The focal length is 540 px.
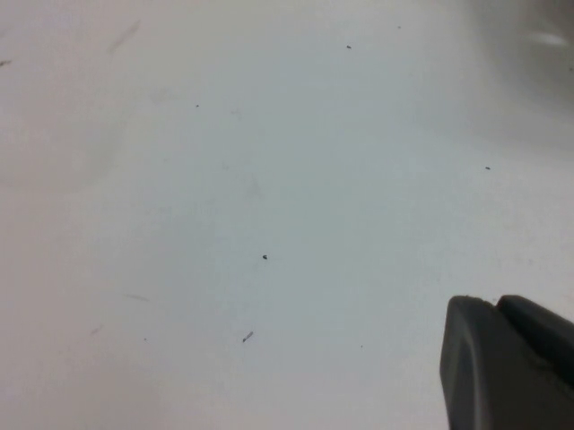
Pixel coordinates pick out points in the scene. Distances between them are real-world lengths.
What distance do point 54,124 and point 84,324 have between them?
0.172 meters

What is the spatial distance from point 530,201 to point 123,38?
1.124 feet

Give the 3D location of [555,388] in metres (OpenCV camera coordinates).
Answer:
(0.038, 0.023, 0.077)

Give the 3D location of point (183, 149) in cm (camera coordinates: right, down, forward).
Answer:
(-6.5, -5.1, 35.5)

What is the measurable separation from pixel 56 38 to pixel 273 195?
0.859 ft

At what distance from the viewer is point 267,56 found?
0.454m

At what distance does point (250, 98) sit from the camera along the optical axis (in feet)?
1.332

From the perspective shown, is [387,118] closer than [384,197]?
No

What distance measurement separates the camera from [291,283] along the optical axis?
0.909 ft

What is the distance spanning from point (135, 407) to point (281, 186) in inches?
6.21

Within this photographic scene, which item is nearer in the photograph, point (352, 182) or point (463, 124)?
point (352, 182)

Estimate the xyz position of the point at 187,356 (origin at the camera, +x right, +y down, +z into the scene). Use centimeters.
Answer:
(-4.3, 5.8, 24.3)

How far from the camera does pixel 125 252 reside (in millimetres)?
286

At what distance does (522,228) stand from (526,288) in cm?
4.7

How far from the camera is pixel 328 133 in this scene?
378 millimetres

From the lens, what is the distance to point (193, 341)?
249mm

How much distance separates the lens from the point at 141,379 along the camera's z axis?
234mm

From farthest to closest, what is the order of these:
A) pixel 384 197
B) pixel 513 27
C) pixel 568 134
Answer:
pixel 513 27 > pixel 568 134 > pixel 384 197

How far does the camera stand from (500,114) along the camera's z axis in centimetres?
40.8

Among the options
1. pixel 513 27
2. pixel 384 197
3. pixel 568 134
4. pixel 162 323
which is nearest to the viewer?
pixel 162 323

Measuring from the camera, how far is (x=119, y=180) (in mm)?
328

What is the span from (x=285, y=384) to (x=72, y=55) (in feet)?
1.089

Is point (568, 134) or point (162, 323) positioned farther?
point (568, 134)
